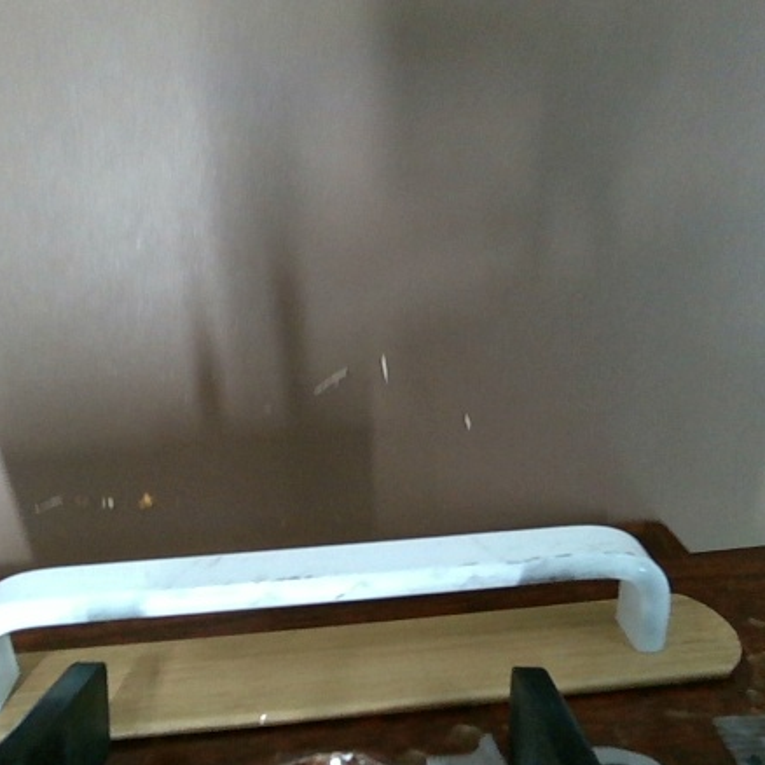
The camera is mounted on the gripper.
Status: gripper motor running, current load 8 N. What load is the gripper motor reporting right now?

The gripper motor is reporting a load of 8 N.

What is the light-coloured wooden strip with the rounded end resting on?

It is resting on a dark reddish-brown surface.

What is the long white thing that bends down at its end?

It looks like a bar-shaped pull handle.

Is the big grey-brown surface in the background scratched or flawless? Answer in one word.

Scratched

In this image, is the handle at pixel (x=313, y=573) less than 60 mm from the tips of the fingers? (yes/no)

Yes.

